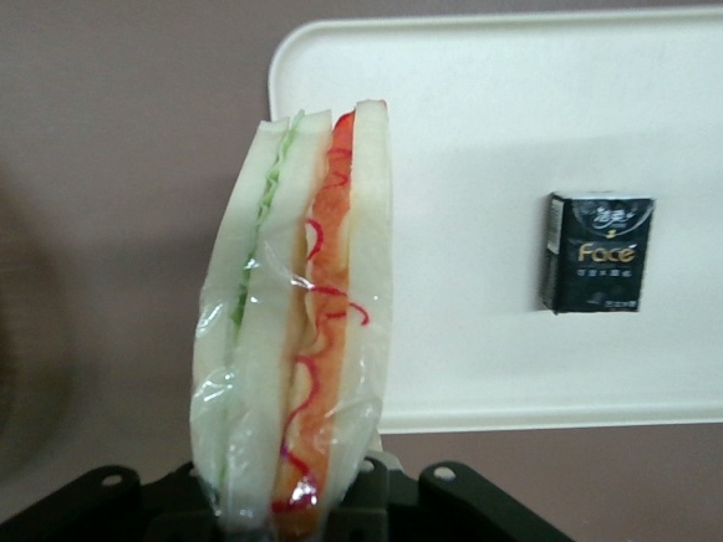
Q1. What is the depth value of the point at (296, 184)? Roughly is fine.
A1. 135 mm

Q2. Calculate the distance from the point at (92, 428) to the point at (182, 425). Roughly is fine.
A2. 67 mm

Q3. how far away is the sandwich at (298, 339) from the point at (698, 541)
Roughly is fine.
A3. 438 mm

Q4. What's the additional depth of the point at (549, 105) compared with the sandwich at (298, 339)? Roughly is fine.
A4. 183 mm

